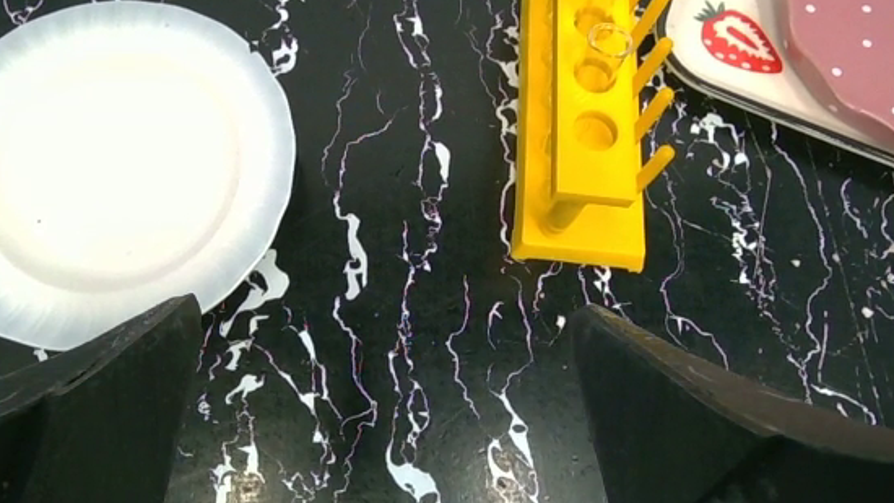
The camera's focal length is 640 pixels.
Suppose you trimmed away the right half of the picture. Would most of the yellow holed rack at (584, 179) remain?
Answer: no
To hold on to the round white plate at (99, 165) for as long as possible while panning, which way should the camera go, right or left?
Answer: left
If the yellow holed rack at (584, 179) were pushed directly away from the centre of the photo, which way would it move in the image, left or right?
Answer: right
